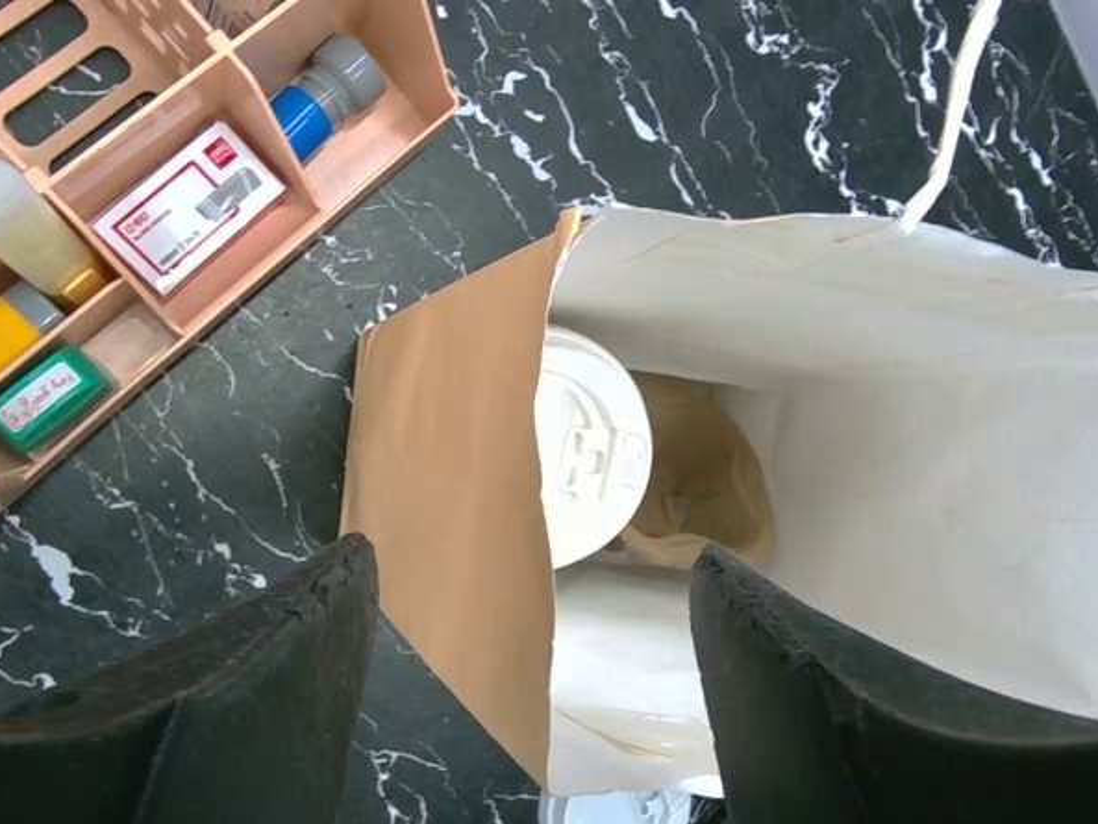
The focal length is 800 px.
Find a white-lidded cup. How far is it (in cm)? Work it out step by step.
Location: (593, 421)
Opposite edges: (586, 338), (603, 547)
Size in the image = sqrt((603 - 586)^2 + (547 - 338)^2) = 210 px
Actual size ≈ 7.5 cm
Distance from the camera = focal length * actual size / size in the image = 800 * 7.5 / 210 = 28.6 cm
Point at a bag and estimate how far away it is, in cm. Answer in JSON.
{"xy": [991, 406], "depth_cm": 28.5}
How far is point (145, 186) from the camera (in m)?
0.318
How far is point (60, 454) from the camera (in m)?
0.321
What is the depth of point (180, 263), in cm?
32.4
